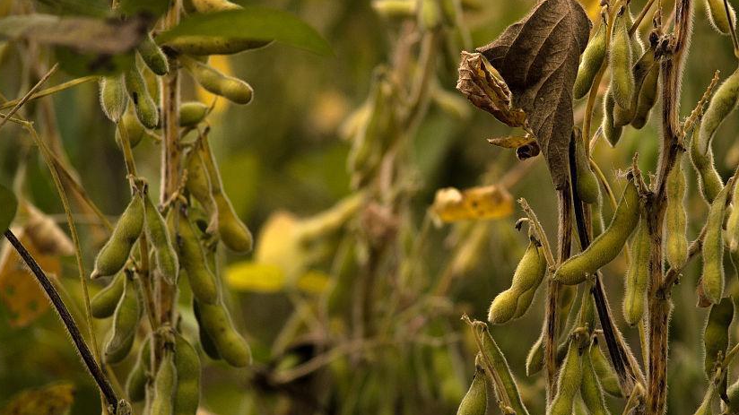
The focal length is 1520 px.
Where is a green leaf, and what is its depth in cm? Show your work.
Position in the image: (250, 29)
Endpoints: (162, 32), (326, 41)
Size in pixels = sqrt((326 - 162)^2 + (41 - 32)^2) = 164 px
True size: about 6.4 cm
Distance = focal length * true size / size in pixels = 1520 * 6.4 / 164 = 59.3 cm
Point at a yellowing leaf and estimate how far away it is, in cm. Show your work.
Position in the image: (472, 203)
Endpoints: (431, 206), (512, 202)
Size in pixels = sqrt((512 - 431)^2 + (206 - 202)^2) = 81 px
True size: about 3.9 cm
Distance = focal length * true size / size in pixels = 1520 * 3.9 / 81 = 73.2 cm
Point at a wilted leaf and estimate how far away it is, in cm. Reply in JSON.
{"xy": [544, 70], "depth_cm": 54.7}
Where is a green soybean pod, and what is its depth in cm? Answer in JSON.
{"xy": [184, 399], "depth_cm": 59.9}
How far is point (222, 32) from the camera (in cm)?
58.6
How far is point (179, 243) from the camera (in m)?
0.609
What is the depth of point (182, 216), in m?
0.614
